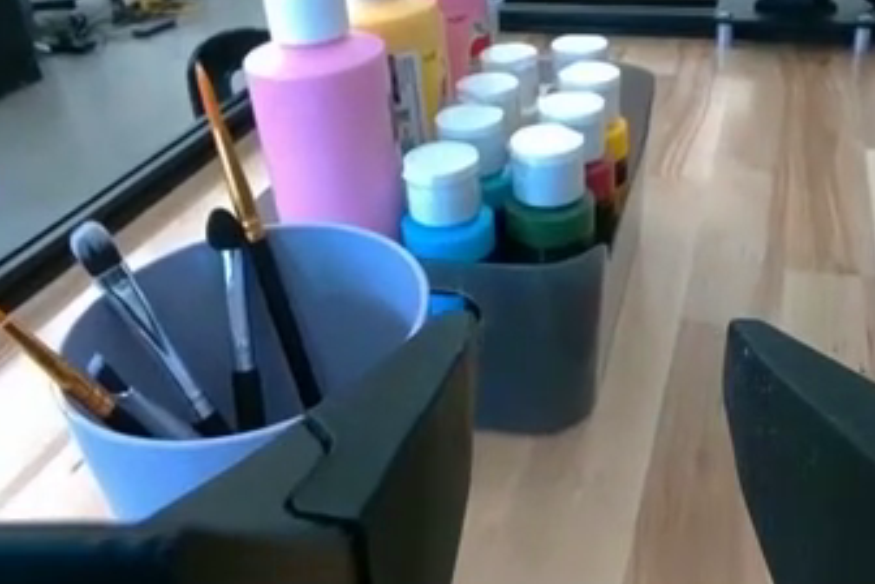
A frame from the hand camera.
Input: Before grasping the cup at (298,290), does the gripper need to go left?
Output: Yes.
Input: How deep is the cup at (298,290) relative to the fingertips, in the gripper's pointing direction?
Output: 9.5cm.
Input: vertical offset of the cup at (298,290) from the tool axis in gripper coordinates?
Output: Down: 3.2cm.
